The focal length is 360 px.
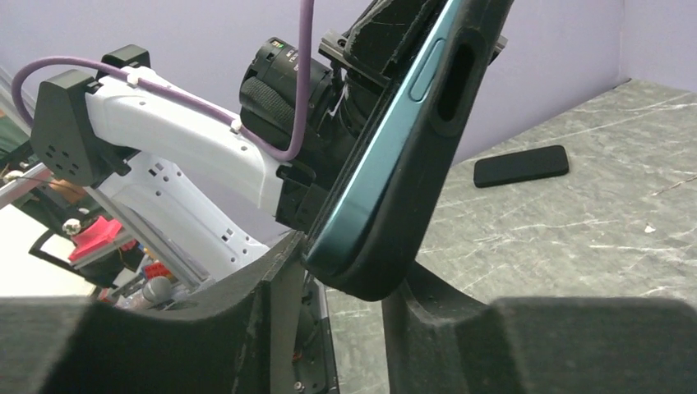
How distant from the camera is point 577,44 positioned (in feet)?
2.267

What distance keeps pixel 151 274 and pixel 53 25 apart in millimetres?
509

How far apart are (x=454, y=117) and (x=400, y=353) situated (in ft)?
0.175

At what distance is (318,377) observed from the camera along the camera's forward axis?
461 millimetres

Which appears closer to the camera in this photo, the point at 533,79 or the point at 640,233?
the point at 640,233

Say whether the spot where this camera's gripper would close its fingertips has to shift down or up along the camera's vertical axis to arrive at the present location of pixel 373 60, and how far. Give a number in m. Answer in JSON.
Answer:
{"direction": "up", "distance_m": 0.077}

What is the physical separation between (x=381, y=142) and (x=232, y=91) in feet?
2.011

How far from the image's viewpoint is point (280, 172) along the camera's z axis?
0.282m

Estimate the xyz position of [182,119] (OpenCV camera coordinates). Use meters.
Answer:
(-0.141, -0.062, 0.292)

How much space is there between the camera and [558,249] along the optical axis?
0.468 metres

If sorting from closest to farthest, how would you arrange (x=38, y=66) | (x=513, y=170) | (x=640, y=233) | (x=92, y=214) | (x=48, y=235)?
1. (x=38, y=66)
2. (x=640, y=233)
3. (x=513, y=170)
4. (x=92, y=214)
5. (x=48, y=235)

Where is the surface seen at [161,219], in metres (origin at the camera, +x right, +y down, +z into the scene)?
(-0.208, 0.026, 0.381)

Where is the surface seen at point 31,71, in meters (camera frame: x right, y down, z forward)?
(-0.311, -0.120, 0.340)

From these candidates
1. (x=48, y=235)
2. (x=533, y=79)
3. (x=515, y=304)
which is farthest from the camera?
(x=48, y=235)

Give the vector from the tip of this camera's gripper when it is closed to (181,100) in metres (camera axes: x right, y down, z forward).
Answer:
(-0.144, -0.100, 0.156)

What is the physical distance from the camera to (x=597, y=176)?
0.539m

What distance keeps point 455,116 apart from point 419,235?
28mm

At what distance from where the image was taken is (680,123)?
55.1 cm

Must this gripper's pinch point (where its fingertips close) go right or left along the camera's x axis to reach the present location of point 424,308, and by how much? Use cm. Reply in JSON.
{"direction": "right", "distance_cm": 2.0}

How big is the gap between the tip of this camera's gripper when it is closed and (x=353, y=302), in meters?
0.426

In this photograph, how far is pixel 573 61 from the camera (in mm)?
706

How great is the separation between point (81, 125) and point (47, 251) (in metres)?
1.523

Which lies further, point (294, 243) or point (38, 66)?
point (38, 66)

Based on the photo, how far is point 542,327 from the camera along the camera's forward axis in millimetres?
32

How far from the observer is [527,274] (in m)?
0.458

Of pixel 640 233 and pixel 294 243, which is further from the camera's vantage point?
pixel 640 233

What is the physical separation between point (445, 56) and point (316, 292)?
0.550 metres
